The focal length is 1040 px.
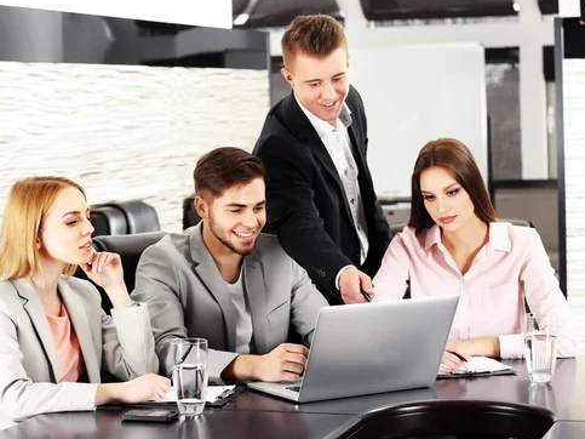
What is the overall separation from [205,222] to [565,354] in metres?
1.02

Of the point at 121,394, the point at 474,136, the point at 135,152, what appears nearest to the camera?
the point at 121,394

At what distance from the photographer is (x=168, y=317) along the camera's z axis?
263 centimetres

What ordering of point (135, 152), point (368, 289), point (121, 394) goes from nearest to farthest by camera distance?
point (121, 394) < point (368, 289) < point (135, 152)

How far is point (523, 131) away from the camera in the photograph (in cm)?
762

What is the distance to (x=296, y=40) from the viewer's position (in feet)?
9.78

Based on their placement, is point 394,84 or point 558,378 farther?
point 394,84

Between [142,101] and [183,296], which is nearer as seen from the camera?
[183,296]

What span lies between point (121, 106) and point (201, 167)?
196 cm

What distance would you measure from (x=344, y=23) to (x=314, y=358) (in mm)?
6164

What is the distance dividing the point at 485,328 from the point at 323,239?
517 mm

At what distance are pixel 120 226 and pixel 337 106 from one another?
1.12 meters

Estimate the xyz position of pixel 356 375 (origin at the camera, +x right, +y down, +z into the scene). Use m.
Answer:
(0.14, 0.34, 2.28)

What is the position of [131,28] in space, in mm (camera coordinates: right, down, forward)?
(-721, -853, 4620)

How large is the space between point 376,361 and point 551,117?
5.72m

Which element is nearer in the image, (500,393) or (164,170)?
(500,393)

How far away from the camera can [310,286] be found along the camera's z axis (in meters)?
2.94

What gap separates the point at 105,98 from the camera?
4.50 m

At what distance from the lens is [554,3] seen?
7555 millimetres

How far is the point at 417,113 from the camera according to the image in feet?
24.6

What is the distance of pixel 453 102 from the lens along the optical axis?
7447mm

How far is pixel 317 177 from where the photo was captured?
314cm

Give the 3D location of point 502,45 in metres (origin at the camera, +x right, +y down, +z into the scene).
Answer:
(1.56, -1.29, 7.72)
